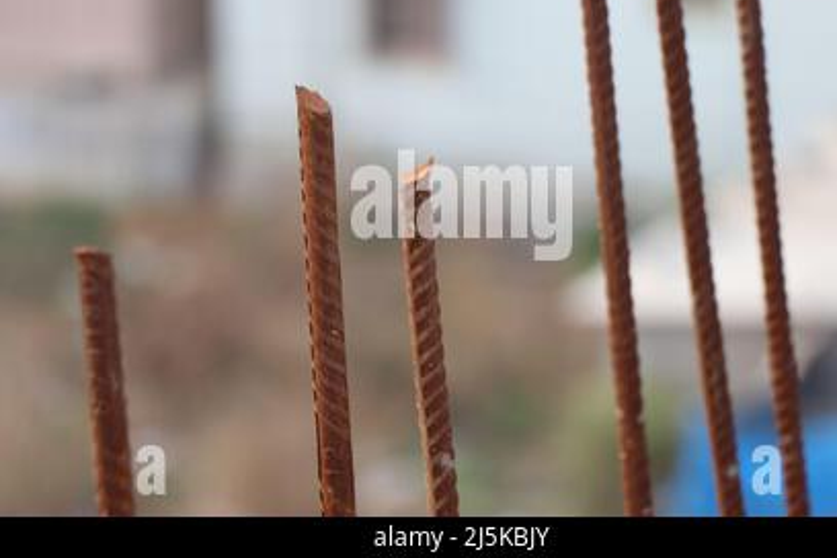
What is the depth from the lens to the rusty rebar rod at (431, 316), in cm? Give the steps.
Edge pixels: (416, 172), (442, 516)
Physical size across the line of sight: about 13.0 cm
Size in the image = sqrt((442 - 416)^2 + (516 - 172)^2) = 345 px
Focal length: about 4000 px
Depth = focal length * physical size / size in the image = 4000 * 13.0 / 345 = 150.7 cm
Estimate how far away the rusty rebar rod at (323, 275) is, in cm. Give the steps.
Edge pixels: (312, 91), (336, 516)
Physical size across the line of sight: about 16.0 cm
Size in the image = sqrt((336 - 312)^2 + (516 - 91)^2) = 426 px
Depth = focal length * physical size / size in the image = 4000 * 16.0 / 426 = 150.2 cm
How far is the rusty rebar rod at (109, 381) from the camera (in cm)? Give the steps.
Edge pixels: (94, 247), (118, 516)
Physical size across the line of sight: about 10.9 cm
Size in the image = sqrt((118 - 94)^2 + (516 - 247)^2) = 270 px
Depth = focal length * physical size / size in the image = 4000 * 10.9 / 270 = 161.5 cm
